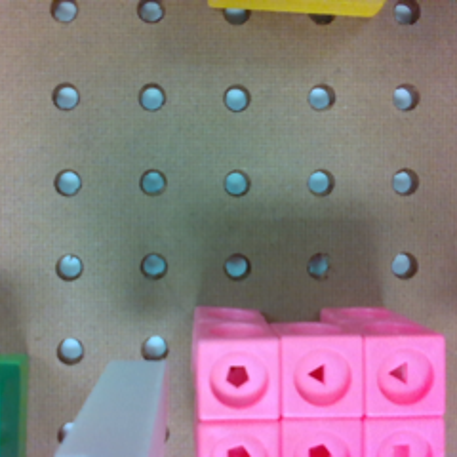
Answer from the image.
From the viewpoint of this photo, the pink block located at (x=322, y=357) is 0.138 m away.
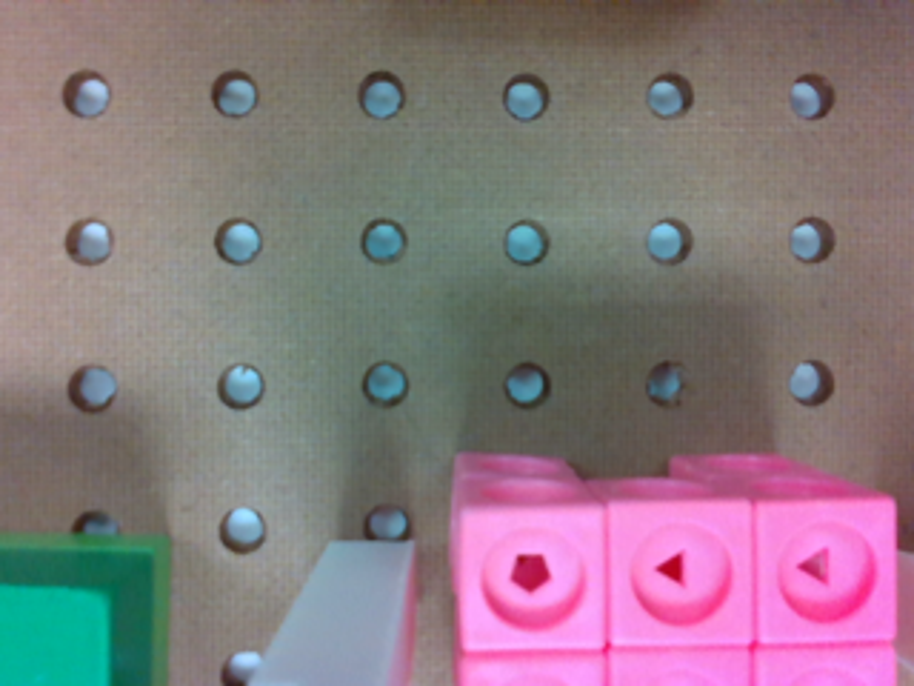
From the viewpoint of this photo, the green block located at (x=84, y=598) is 0.124 m away.
